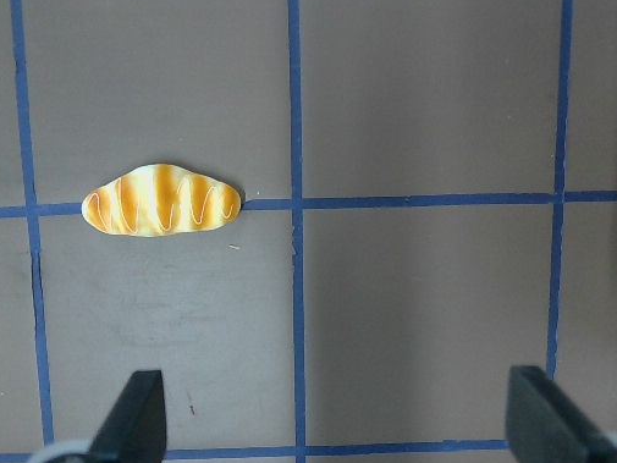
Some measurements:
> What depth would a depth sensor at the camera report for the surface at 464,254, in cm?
Roughly 52.9 cm from the viewpoint.
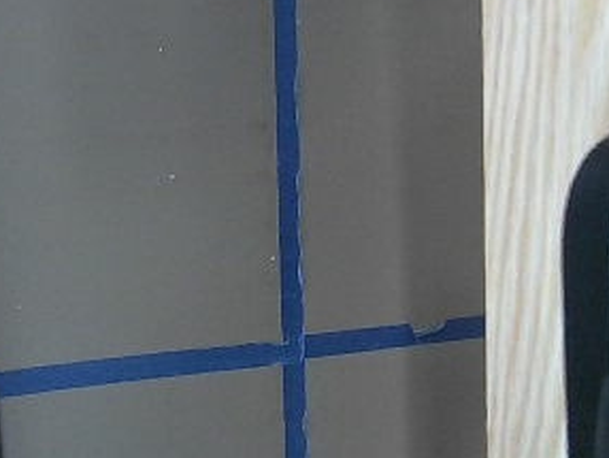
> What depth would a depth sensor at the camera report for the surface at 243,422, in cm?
Roughly 40.2 cm from the viewpoint.
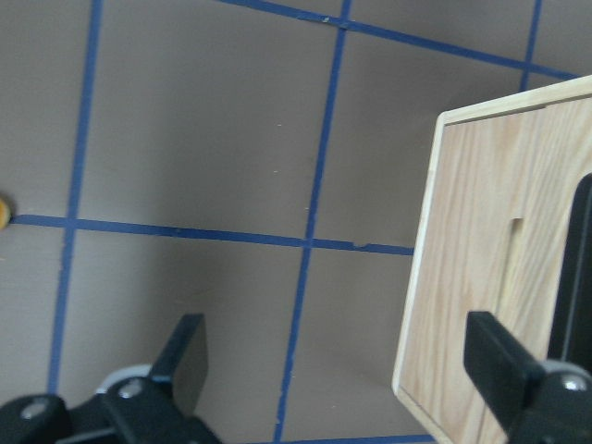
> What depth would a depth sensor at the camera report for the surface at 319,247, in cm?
Roughly 48.1 cm from the viewpoint.
